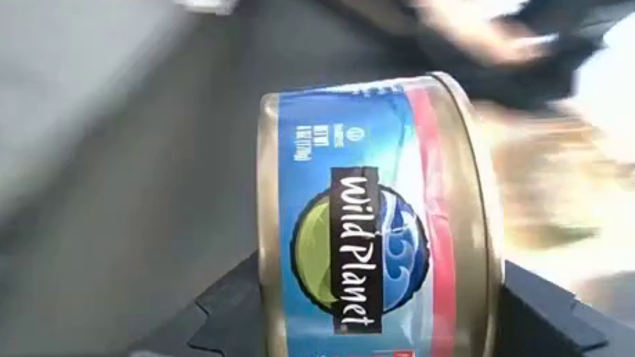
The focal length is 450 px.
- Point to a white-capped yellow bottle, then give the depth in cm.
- No white-capped yellow bottle in view, so I can't say.
- distance from the surface at <418, 43> to the blue-label tin located at <375, 235> (cm)? Round it. Tell me briefly.
- Looks like 50 centimeters.
